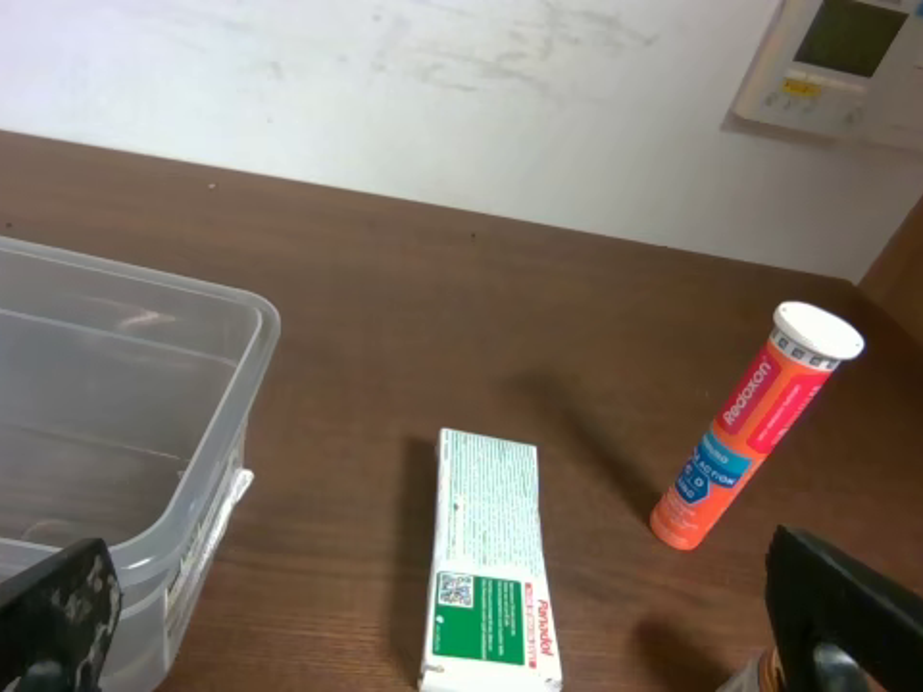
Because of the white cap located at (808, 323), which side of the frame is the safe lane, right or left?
Left
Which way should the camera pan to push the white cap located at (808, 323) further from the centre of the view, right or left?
Left
